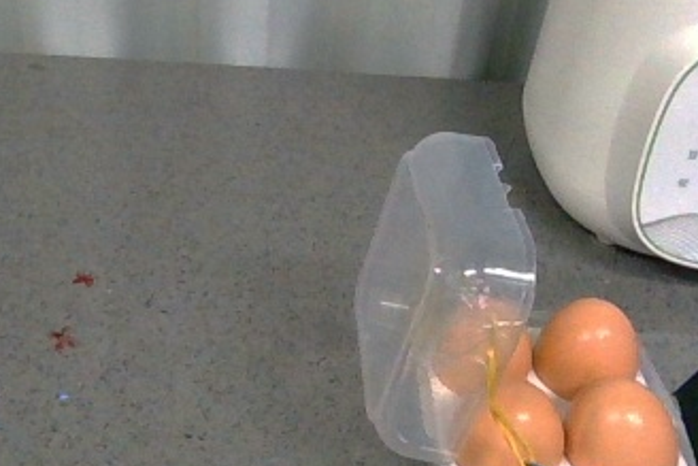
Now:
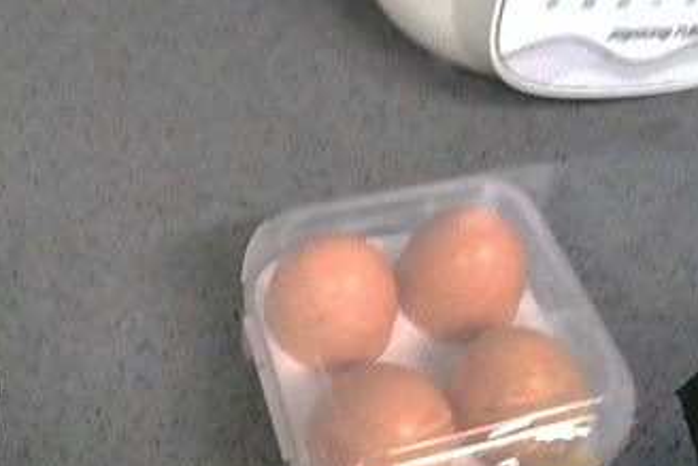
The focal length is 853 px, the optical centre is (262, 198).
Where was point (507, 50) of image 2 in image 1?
[647, 220]
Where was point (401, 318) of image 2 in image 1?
[532, 377]
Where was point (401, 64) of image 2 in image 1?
[565, 239]
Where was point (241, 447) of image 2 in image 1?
[397, 455]
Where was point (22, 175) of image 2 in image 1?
[263, 263]
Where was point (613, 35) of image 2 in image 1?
out of view
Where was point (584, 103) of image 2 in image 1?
out of view
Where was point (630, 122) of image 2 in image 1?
out of view
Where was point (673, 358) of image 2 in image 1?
out of view
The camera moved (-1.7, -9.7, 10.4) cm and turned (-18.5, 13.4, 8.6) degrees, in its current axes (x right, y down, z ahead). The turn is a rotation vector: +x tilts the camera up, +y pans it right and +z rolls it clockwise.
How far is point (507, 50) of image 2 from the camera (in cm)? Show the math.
Same point in image 1: (647, 220)
Lens distortion: small
Without the rotation = (647, 220) rotated by (18.5, -13.4, -8.6) degrees = (417, -98)
Parallax in y = -98 - 50 = -148 px
Pixels from centre = -98 - 198 = -296 px
Depth = (focal length · move down - pixels from centre · move ahead) / parallax = (853 · (-9.7) - (-296) · 10.4) / (-148) = (-8274.1 - (-3078.4)) / (-148) = -5195.7 / (-148) = 35.1 cm
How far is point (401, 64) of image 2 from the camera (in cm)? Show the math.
Same point in image 1: (565, 239)
Lens distortion: small
Without the rotation = (565, 239) rotated by (18.5, -13.4, -8.6) degrees = (343, -69)
Parallax in y = -69 - 64 = -133 px
Pixels from centre = -69 - 198 = -267 px
Depth = (focal length · move down - pixels from centre · move ahead) / parallax = (853 · (-9.7) - (-267) · 10.4) / (-133) = (-8274.1 - (-2776.8)) / (-133) = -5497.3 / (-133) = 41.3 cm
